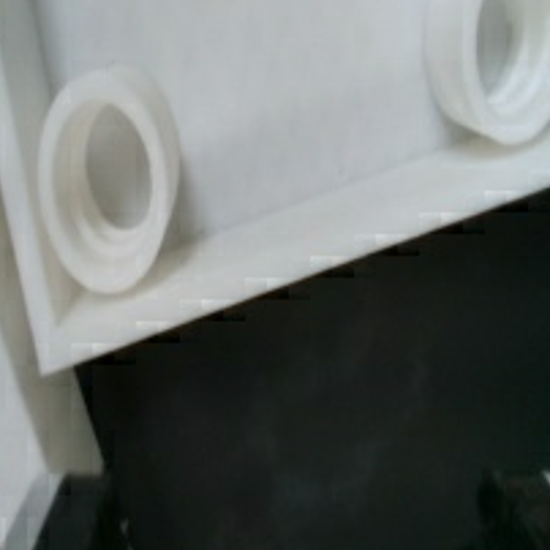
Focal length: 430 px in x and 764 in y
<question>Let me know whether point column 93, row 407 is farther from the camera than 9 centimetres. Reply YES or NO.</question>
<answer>YES</answer>
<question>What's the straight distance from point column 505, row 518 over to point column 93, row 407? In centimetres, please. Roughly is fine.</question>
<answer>13 centimetres</answer>
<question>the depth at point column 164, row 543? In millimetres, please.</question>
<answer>163 millimetres</answer>
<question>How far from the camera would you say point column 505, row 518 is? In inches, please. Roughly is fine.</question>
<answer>3 inches</answer>
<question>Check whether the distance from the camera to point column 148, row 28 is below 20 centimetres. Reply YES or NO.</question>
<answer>YES</answer>
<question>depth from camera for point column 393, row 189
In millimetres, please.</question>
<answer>131 millimetres</answer>
